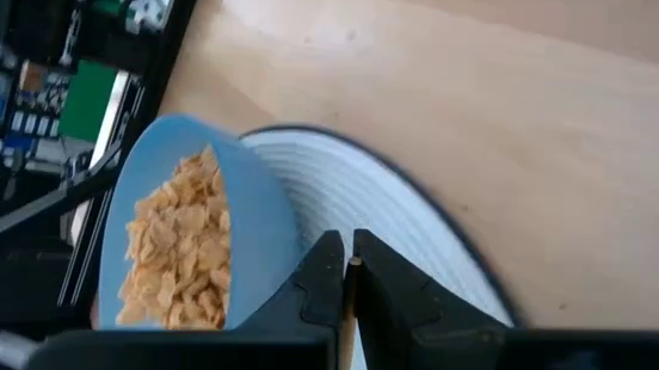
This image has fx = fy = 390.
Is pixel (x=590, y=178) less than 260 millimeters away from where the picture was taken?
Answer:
Yep
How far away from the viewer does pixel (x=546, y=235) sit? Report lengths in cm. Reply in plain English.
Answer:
Seen from the camera, pixel (x=546, y=235) lies at a depth of 14.5 centimeters.
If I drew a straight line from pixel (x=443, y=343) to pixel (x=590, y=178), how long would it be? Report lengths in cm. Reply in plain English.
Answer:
The straight-line distance between pixel (x=443, y=343) and pixel (x=590, y=178) is 11.7 centimeters.
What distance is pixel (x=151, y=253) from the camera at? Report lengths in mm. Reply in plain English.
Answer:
The range from the camera to pixel (x=151, y=253) is 200 millimeters.
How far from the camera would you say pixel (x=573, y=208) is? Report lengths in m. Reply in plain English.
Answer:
The distance between the lens and pixel (x=573, y=208) is 0.140 meters.
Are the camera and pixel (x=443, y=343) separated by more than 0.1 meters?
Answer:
Nope
